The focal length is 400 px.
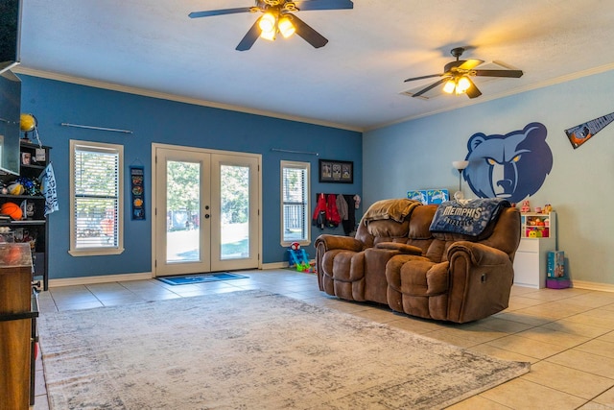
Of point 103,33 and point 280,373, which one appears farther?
point 103,33

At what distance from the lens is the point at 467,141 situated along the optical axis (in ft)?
20.6

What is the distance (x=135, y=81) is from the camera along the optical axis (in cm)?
527

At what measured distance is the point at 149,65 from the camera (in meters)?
4.72

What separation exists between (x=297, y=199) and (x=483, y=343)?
4827mm

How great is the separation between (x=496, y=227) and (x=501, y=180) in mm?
2595

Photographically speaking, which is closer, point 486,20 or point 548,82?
point 486,20

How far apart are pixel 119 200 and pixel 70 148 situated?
88 cm

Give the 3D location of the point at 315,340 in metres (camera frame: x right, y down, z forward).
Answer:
(0.06, 0.97, 2.86)

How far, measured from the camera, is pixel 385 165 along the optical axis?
7.70 m

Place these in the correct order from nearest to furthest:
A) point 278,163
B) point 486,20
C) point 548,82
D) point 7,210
1. point 486,20
2. point 7,210
3. point 548,82
4. point 278,163

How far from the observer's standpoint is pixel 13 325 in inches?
34.7

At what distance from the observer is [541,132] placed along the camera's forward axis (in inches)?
212

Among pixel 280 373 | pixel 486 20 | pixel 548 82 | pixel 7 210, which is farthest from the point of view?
pixel 548 82

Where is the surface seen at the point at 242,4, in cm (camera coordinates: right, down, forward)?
(-55, -171, 340)

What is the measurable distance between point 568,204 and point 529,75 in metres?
1.72

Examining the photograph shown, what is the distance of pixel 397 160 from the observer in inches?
293

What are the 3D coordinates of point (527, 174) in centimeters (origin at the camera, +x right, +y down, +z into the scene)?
(306, -43, 554)

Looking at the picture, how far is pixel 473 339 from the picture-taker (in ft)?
9.52

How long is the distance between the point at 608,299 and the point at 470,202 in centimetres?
205

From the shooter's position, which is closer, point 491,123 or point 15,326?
point 15,326

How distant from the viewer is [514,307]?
3.93 meters

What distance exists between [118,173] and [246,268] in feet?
8.03
